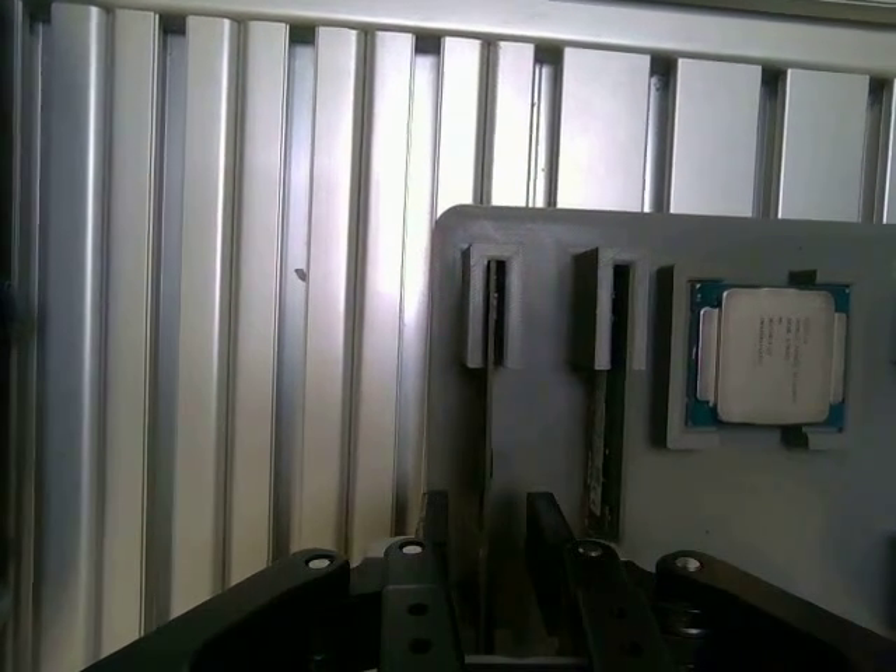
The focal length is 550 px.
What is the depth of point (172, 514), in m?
0.179
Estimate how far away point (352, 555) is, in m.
0.185
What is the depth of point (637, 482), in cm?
18.2
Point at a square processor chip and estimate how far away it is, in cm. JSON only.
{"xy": [766, 343], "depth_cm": 17.0}
